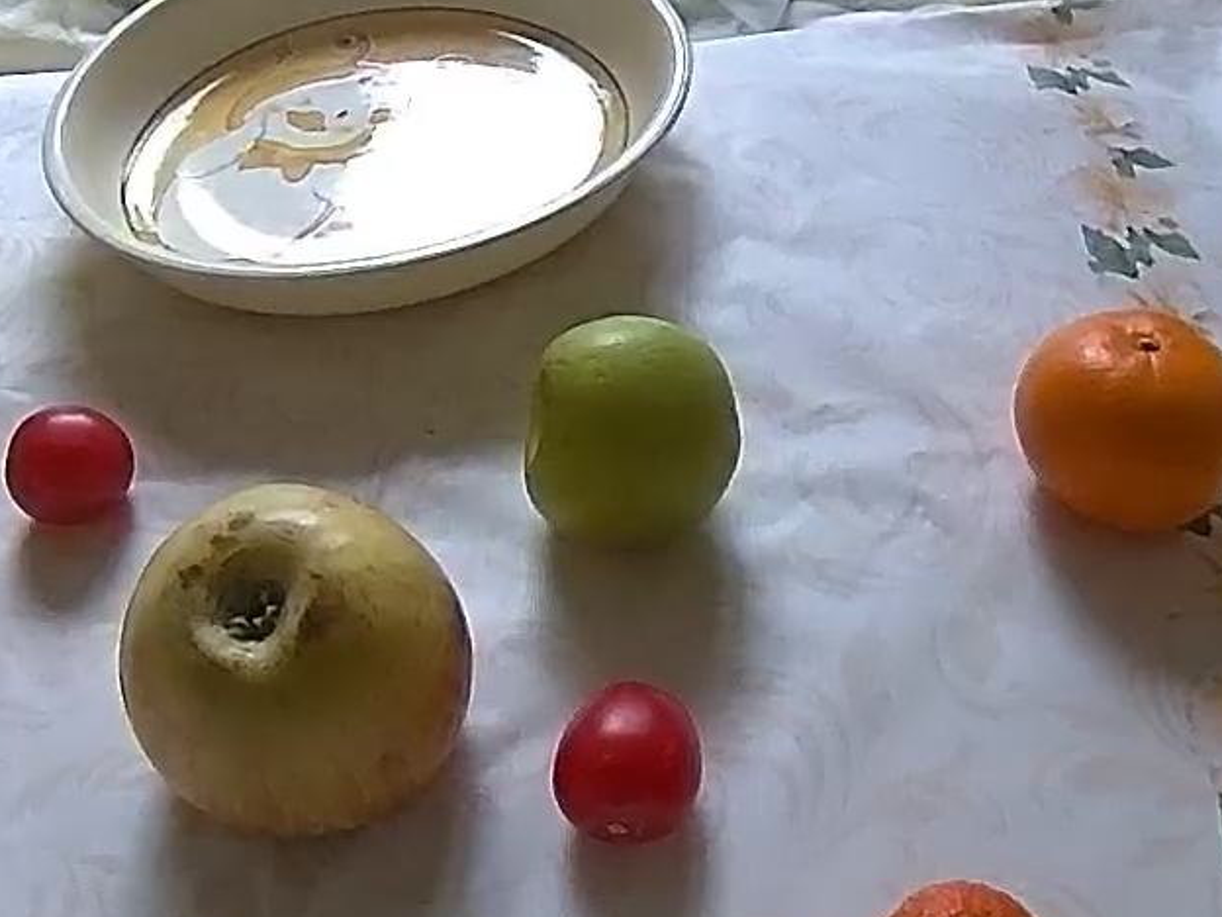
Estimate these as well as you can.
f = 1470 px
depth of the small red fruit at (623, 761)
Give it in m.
0.285
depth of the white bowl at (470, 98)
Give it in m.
0.445
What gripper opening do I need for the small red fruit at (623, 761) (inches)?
1.2
